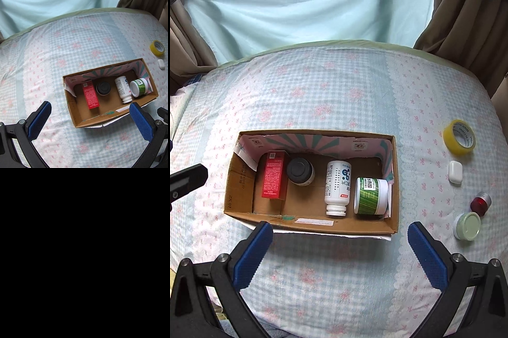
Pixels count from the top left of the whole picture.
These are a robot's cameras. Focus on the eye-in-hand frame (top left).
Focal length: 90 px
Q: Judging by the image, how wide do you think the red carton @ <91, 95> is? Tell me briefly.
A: It measures about 4.1cm.
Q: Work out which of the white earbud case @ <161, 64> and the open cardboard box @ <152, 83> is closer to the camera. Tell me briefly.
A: The open cardboard box is in front.
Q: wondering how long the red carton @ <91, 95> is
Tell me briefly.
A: Looks like 10.2cm.
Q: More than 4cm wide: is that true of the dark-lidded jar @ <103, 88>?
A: Yes
